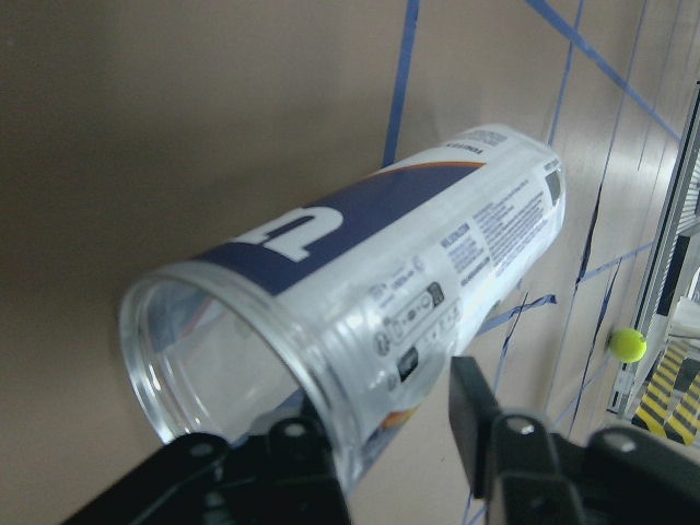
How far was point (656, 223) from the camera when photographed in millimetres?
1128

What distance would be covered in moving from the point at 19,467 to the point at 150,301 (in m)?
0.059

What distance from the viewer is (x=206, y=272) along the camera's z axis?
0.124 meters

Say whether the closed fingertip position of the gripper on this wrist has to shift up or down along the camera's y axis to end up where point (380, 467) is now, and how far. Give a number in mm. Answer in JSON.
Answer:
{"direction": "down", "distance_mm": 96}

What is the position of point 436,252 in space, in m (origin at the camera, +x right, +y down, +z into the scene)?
(0.024, -0.003, 0.157)

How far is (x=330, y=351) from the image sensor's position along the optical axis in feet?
0.394

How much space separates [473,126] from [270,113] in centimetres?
16.8

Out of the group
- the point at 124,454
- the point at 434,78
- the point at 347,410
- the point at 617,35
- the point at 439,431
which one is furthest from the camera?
the point at 617,35

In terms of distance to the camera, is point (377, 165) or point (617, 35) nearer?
point (377, 165)

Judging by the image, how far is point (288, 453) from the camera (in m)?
0.102

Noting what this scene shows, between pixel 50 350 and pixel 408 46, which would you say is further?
pixel 408 46

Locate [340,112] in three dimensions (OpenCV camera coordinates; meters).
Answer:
(-0.007, -0.062, 0.215)

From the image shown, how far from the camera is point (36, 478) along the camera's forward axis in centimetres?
15.0

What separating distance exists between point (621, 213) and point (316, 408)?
30.82 inches

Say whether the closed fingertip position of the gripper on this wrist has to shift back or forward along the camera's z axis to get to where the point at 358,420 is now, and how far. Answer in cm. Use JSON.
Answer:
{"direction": "back", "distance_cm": 3.4}

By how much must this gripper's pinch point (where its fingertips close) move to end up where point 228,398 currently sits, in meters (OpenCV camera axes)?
(-0.060, 0.013, 0.031)

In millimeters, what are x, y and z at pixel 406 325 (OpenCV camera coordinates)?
(13, 18, 140)

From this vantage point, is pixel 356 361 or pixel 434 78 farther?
pixel 434 78

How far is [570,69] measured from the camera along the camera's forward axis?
430 mm

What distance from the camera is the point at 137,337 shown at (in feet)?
0.520

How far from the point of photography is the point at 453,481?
46.0 cm

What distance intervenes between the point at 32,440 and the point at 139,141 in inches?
3.59

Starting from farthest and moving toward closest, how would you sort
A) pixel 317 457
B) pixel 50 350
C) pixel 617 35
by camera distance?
pixel 617 35, pixel 50 350, pixel 317 457

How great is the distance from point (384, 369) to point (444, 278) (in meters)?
0.038

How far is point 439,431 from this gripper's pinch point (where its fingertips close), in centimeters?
26.4

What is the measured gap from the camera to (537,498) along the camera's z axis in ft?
0.265

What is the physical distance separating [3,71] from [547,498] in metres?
0.144
